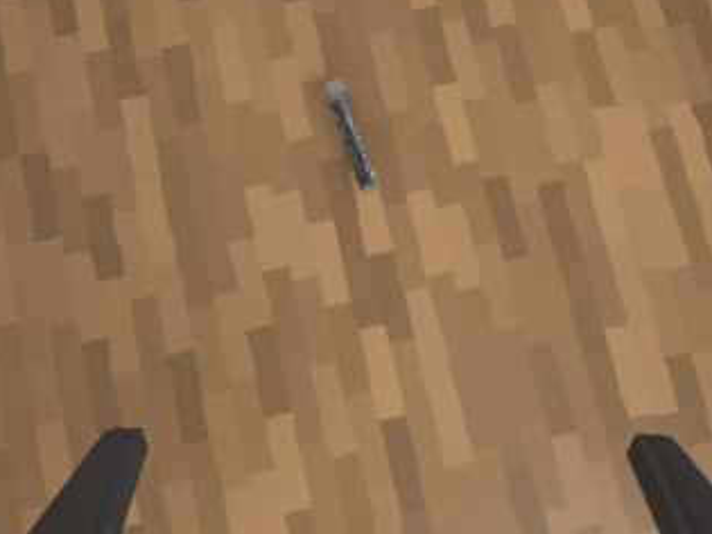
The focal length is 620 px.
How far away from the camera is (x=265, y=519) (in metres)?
0.24

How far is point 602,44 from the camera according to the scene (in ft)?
0.94

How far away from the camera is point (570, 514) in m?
0.25

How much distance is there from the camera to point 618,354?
0.849ft

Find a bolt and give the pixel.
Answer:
(349, 130)

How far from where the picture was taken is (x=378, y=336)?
0.26 m

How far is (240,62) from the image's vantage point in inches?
10.88
